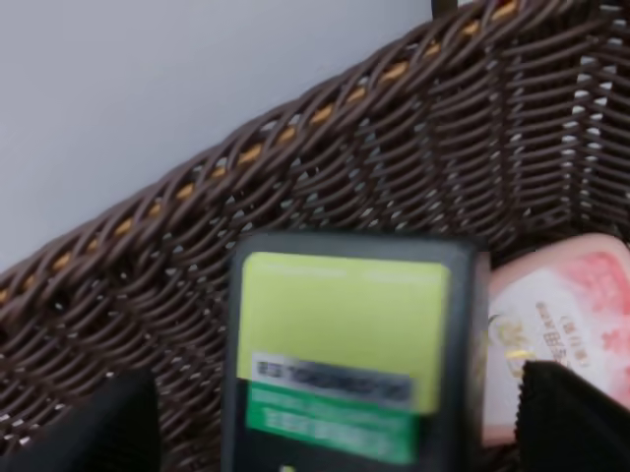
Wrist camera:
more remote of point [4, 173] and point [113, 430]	point [4, 173]
